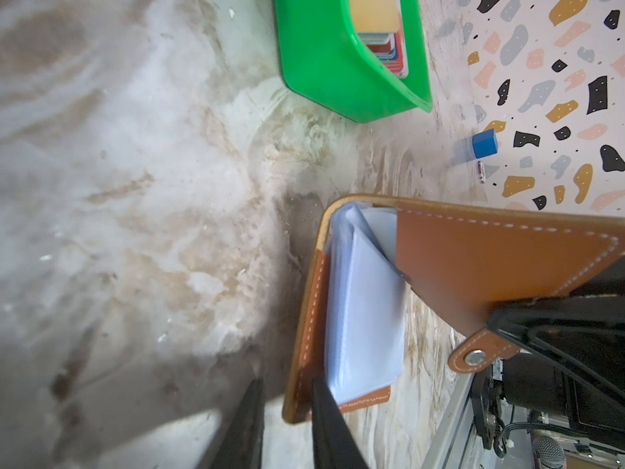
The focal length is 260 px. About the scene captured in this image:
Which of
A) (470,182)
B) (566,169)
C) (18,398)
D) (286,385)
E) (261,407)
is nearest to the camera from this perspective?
(18,398)

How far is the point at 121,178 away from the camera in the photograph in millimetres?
70

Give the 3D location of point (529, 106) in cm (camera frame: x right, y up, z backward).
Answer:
(42.7, 23.7, -57.6)

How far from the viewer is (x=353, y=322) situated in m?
0.098

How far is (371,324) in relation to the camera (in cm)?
10.9

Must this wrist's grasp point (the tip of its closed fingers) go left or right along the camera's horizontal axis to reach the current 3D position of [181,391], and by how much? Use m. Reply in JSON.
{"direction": "left", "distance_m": 0.031}

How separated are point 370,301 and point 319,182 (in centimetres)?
6.3

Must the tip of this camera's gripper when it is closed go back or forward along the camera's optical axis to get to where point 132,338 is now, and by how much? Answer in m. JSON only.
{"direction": "back", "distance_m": 0.026}

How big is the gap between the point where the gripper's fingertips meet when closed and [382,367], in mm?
47

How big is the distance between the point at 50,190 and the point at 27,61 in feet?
0.095

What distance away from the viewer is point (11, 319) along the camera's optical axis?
0.164 feet

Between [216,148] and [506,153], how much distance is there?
689mm

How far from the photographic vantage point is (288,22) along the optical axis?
0.118m

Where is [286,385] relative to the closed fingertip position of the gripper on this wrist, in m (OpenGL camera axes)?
(-0.002, -0.005, -0.013)

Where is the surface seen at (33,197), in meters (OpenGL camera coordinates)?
(-0.065, 0.008, -0.056)

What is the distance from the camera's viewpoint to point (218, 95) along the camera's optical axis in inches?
3.89

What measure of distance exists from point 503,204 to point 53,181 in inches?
29.16

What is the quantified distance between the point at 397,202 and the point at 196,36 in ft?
0.302

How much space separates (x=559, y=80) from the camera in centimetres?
55.0

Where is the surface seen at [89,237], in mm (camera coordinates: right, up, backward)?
(-58, -1, -62)

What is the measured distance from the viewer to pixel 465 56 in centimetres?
54.0

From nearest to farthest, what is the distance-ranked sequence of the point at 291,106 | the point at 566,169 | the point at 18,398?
the point at 18,398, the point at 291,106, the point at 566,169

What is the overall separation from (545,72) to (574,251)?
66.2cm

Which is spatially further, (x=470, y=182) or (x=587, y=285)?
(x=470, y=182)

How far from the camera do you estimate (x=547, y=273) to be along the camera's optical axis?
0.095 m

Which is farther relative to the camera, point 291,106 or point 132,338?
point 291,106

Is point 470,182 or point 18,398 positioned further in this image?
point 470,182
